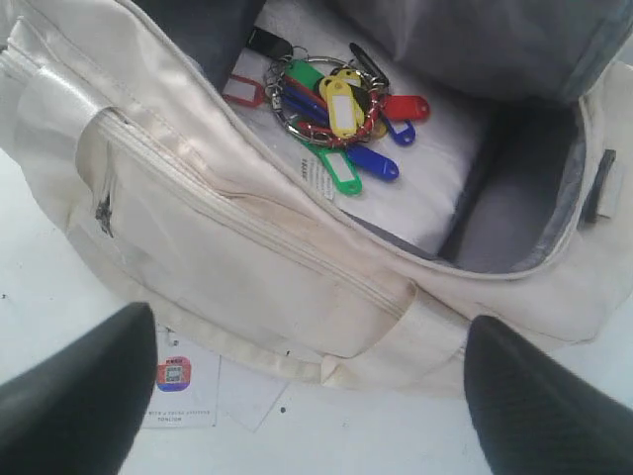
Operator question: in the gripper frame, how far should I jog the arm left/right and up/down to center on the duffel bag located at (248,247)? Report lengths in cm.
3.7 cm left; 4.6 cm down
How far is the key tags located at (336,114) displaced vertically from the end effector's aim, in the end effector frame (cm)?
1.4 cm up
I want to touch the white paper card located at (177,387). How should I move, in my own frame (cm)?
10.4 cm left; 18.5 cm down; 21.1 cm forward
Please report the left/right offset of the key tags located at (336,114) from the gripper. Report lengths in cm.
2.0 cm right
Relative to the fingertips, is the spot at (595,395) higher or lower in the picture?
lower
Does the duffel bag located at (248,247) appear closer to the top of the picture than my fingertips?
yes
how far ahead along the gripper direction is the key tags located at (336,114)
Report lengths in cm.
28.0 cm
